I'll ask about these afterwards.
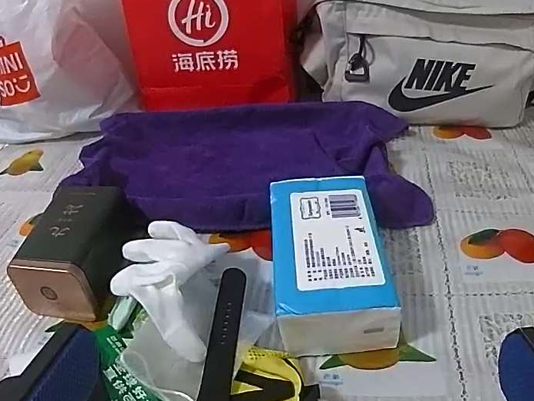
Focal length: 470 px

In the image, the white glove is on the left.
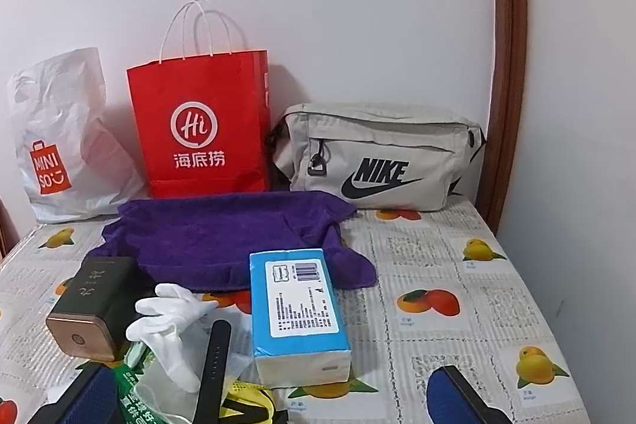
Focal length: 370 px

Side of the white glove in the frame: left.
